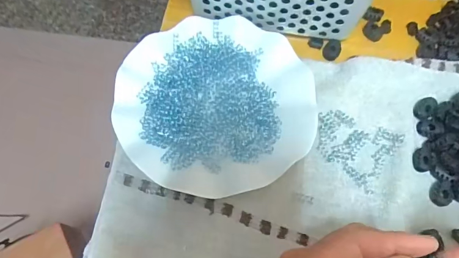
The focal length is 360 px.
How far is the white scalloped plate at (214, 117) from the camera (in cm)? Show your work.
Edges: (111, 109), (317, 109)
Physical span ≈ 19.5 cm
Apparent span = 317 - 111 = 206 px
Distance from the camera = focal length * physical span / apparent span = 360 * 19.5 / 206 = 34.1 cm
